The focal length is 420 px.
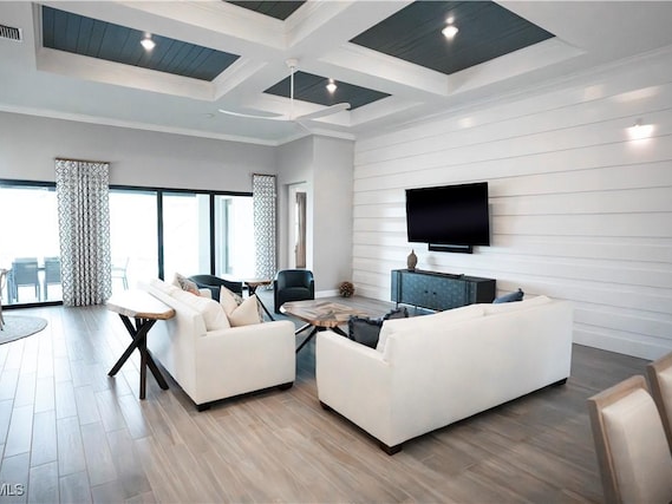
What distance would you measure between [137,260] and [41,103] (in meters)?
2.87

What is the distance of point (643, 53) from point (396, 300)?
4208 mm

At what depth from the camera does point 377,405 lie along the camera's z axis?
102 inches

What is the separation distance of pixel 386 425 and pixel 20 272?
6668 mm

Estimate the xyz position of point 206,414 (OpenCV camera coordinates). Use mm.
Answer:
(-960, 1202, 3053)

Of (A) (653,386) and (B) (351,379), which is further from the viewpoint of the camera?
(B) (351,379)

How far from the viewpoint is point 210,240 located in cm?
821

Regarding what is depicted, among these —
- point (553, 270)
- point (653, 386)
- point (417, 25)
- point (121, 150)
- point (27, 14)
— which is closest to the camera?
point (653, 386)

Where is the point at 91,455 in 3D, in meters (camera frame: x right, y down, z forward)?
(-1.48, 1.23, 2.48)

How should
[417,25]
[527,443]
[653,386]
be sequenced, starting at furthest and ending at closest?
[417,25] → [527,443] → [653,386]

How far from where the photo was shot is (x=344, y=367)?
2864 mm

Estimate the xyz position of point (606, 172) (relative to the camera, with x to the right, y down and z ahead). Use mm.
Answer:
(2962, -868, 4717)

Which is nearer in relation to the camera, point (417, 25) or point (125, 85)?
point (417, 25)

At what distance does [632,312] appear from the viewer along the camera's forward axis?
4.58 m

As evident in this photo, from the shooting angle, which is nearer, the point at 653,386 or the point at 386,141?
the point at 653,386

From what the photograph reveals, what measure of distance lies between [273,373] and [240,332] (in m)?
0.48

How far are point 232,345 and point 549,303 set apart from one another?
2.61 meters

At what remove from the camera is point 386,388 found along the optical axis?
8.21 ft

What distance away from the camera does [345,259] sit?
816 cm

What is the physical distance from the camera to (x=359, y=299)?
25.5ft

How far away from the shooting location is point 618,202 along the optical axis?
4.63 metres

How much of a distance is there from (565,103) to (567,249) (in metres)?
1.72

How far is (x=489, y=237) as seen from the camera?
5.77 meters
